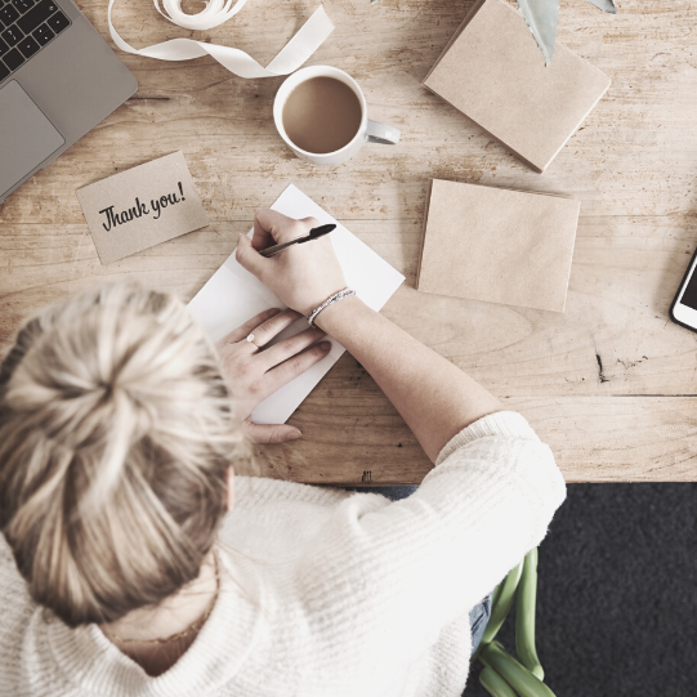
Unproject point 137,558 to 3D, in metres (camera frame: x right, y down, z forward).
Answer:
(-0.15, 0.15, 0.43)

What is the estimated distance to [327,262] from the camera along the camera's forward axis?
2.54 feet

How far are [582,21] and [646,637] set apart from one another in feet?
4.19

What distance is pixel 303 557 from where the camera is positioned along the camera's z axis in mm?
614

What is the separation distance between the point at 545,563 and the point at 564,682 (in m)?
0.26

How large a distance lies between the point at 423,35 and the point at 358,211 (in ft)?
0.83

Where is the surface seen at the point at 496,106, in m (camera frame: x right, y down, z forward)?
(0.19, -0.32, 0.78)

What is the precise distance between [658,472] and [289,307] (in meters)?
0.53

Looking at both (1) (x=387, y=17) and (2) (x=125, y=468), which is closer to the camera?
(2) (x=125, y=468)

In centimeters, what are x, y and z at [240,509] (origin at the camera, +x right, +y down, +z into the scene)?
(-14, 20, 75)

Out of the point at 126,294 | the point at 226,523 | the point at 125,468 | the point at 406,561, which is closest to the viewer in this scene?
the point at 125,468

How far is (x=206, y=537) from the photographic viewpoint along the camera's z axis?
0.48m

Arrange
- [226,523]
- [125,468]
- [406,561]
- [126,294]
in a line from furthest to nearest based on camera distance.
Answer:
[226,523]
[406,561]
[126,294]
[125,468]

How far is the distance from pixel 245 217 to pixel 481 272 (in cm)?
32

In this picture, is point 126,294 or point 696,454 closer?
point 126,294

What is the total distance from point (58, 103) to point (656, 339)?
2.80 feet

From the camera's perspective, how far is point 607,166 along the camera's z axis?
0.79 meters

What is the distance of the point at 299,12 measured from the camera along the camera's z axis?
2.65 feet

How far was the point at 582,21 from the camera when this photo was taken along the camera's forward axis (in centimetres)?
79

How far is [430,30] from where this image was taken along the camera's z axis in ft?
2.63

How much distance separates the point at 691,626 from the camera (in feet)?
4.44

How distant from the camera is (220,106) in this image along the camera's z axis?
812mm

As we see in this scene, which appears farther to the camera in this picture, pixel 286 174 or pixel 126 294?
pixel 286 174
